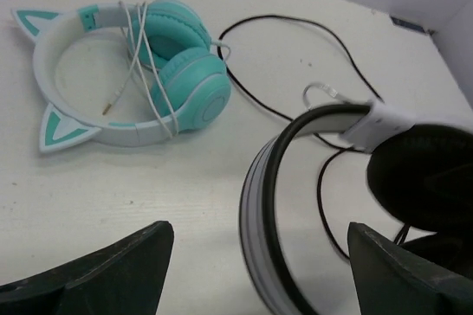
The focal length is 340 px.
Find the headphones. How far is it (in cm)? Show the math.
Location: (195, 82)
Edges: (37, 80), (225, 67)
Span in pixels = √((225 − 37)² + (80 − 67)²) = 188 px
Real span ≈ 17.7 cm
Depth = focal length × real span ÷ span in pixels = 340 × 17.7 ÷ 188 = 32.0 cm
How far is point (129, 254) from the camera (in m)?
0.108
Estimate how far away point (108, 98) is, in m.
0.362
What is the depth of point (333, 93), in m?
0.524
